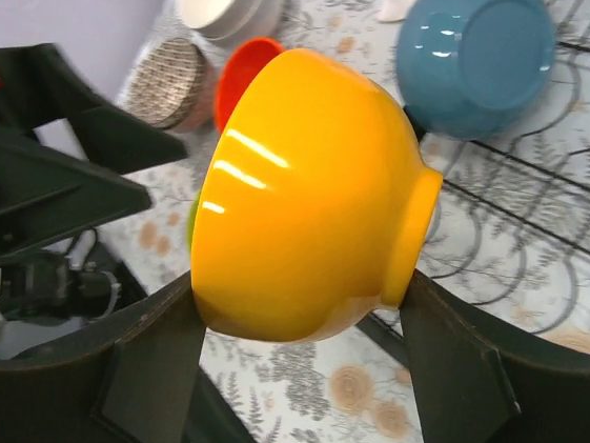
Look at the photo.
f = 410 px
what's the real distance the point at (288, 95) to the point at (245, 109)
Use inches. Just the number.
0.5
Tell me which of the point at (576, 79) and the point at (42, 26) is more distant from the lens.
point at (42, 26)
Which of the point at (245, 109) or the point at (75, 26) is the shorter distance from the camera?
point at (245, 109)
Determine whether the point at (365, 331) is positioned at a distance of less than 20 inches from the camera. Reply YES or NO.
YES.
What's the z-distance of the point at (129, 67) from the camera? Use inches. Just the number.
29.0
